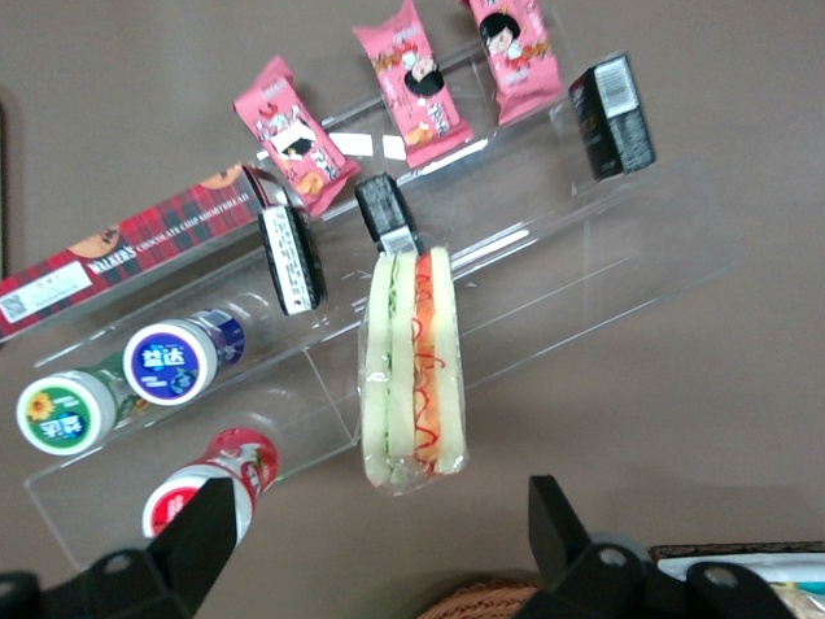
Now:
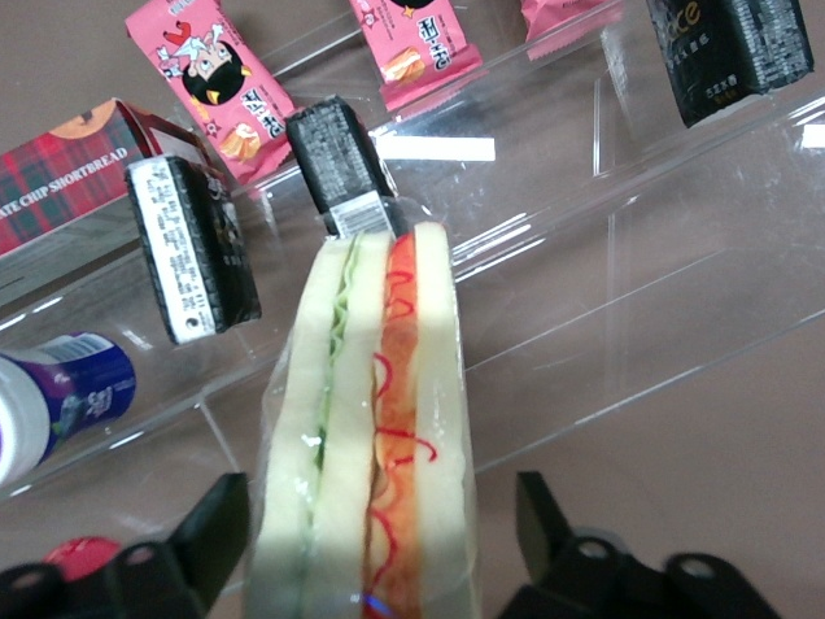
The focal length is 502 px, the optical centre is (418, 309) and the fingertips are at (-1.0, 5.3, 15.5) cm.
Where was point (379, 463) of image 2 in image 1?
[417, 369]
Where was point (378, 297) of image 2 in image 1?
[411, 289]
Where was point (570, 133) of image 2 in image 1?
[529, 171]
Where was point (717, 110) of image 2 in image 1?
[608, 178]
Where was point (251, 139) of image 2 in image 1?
[316, 181]
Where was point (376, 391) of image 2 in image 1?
[414, 336]
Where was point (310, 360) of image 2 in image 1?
[379, 321]
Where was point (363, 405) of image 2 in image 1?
[409, 343]
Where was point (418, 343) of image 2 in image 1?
[434, 313]
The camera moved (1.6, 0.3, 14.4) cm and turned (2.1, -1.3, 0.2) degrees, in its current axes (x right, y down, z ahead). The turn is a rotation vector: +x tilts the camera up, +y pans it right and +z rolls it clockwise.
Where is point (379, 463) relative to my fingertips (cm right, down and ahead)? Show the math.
Same point in image 1: (417, 369)
Lens distortion: small
With the camera's turn undone = (417, 369) rotated by (-2.1, 1.3, -0.2) degrees = (429, 388)
Shift in y = 388 - 463 = -75 px
Pixels from centre = 388 - 309 = 79 px
Depth = (focal length * move down - pixels from centre * move ahead) / shift = (502 * 0.3 - 79 * 14.4) / (-75) = (150.6 - 1137.6) / (-75) = -987 / (-75) = 13.2 cm
Right of the camera = (x - centre x) * depth / focal length = (379 - 418) * 13.2 / 502 = -1.0 cm
Down from the camera = (y - centre y) * depth / focal length = (463 - 309) * 13.2 / 502 = 4.0 cm
Offset = (right, down, depth) - fingertips = (-1.0, 4.0, 13.2) - (-1.0, 5.3, 15.5) = (0.0, -1.3, -2.3) cm
Would the fingertips close on that exact spot? maybe
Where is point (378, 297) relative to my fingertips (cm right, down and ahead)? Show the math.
Same point in image 1: (411, 289)
Lens distortion: small
With the camera's turn undone = (411, 289) rotated by (-2.1, 1.3, -0.2) degrees = (422, 307)
Shift in x = 422 - 378 = 44 px
Pixels from centre = 422 - 418 = 4 px
Depth = (focal length * move right - pixels from centre * move ahead) / shift = (502 * 1.6 - 4 * 14.4) / 44 = (803.2 - 57.6) / 44 = 745.6 / 44 = 16.9 cm
Right of the camera = (x - centre x) * depth / focal length = (378 - 418) * 16.9 / 502 = -1.3 cm
Down from the camera = (y - centre y) * depth / focal length = (297 - 309) * 16.9 / 502 = -0.4 cm
Offset = (right, down, depth) - fingertips = (-1.3, -0.4, 16.9) - (-1.0, 5.3, 15.5) = (-0.3, -5.7, 1.4) cm
Would the fingertips close on that exact spot? no
